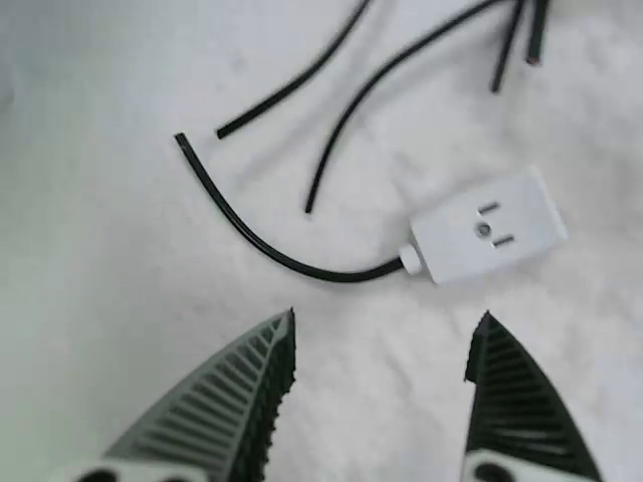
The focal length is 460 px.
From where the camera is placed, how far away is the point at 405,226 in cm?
16.8

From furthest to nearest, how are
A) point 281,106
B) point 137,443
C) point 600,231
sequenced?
point 281,106 → point 600,231 → point 137,443

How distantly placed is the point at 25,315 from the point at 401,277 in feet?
0.588

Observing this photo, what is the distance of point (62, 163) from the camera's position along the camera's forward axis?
0.200 meters

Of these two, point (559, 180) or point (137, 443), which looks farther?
point (559, 180)

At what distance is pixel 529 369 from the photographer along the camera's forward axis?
0.328 ft

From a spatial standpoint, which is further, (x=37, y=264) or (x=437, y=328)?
(x=37, y=264)

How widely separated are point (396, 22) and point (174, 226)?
11.6 cm

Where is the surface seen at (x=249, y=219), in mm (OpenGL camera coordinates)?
(-25, 6, -183)

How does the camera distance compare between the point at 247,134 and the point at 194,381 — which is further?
the point at 247,134

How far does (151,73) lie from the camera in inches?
7.17

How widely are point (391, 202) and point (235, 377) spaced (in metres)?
0.091

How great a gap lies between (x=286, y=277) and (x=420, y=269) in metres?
0.054

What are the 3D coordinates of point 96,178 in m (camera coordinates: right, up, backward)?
(-0.092, 0.025, -0.197)

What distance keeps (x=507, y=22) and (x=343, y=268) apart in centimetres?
10.0

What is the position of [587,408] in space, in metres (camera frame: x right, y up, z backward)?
(0.096, -0.061, -0.161)

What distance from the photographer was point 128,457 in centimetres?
8.1

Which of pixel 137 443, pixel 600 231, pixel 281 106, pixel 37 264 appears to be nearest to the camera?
pixel 137 443

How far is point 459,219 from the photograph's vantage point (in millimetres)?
146

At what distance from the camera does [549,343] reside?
16.1 cm

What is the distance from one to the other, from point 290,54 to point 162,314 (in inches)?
4.75

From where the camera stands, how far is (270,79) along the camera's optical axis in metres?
0.170

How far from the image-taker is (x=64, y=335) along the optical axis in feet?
0.708
